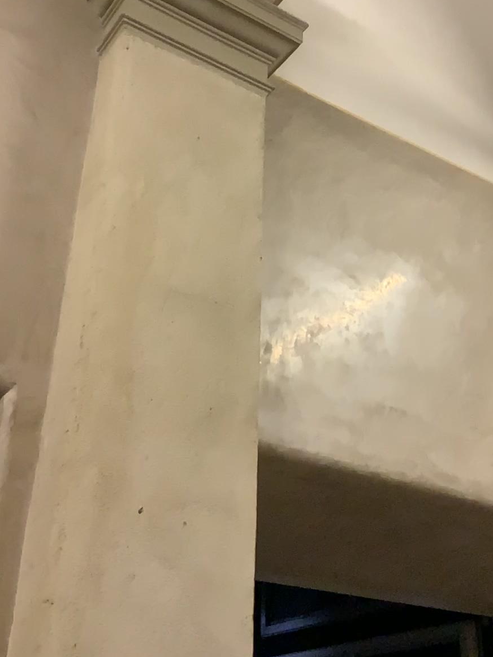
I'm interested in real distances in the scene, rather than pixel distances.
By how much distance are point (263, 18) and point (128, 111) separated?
0.74 meters

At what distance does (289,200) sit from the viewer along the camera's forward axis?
3173 millimetres

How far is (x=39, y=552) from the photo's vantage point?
214cm

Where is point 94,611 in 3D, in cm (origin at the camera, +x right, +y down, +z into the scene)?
(-33, 61, 205)

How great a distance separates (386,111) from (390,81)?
194mm

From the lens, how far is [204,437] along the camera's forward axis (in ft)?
7.82

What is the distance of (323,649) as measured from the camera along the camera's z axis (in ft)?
14.6

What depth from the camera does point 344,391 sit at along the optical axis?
9.75 feet

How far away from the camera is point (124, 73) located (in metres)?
2.72

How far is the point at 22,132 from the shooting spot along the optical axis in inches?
104

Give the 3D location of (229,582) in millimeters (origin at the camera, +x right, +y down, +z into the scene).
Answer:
(-39, 608, 2250)

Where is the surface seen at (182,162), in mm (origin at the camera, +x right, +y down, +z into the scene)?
(-191, -500, 2700)

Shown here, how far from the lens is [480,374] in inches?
133

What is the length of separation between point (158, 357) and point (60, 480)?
1.27ft

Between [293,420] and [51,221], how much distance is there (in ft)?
3.09

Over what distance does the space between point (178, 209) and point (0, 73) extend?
67 centimetres

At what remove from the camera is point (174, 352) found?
2.42 metres
